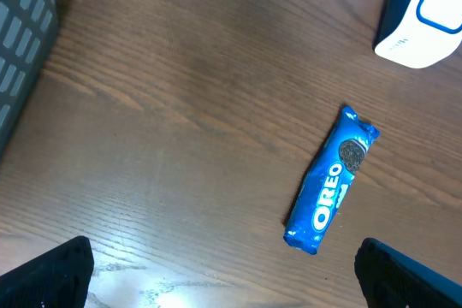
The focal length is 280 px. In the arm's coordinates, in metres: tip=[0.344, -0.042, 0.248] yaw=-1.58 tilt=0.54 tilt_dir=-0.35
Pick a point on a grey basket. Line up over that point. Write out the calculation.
Grey basket: pixel (1, 30)
Going straight down, the gripper lands at: (181, 190)
Offset right in the picture ≈ -0.149 m
Offset up in the picture ≈ 0.136 m
Picture right, in the arm's axes = (cos(yaw), sin(yaw)) = (cos(-1.58), sin(-1.58)) = (-0.009, -1.000)
Picture up, in the arm's axes = (-sin(yaw), cos(yaw)) = (1.000, -0.009)
Move = offset right * picture right + offset up * picture up = -0.149 * (-0.009, -1.000) + 0.136 * (1.000, -0.009) = (0.137, 0.148) m
Target = tip + move = (0.344, -0.042) + (0.137, 0.148) = (0.481, 0.106) m
Length of the move = sqrt(0.137^2 + 0.148^2) = 0.202 m
Lined up to begin with (within 0.02 m)? 0.202 >= 0.02, so no
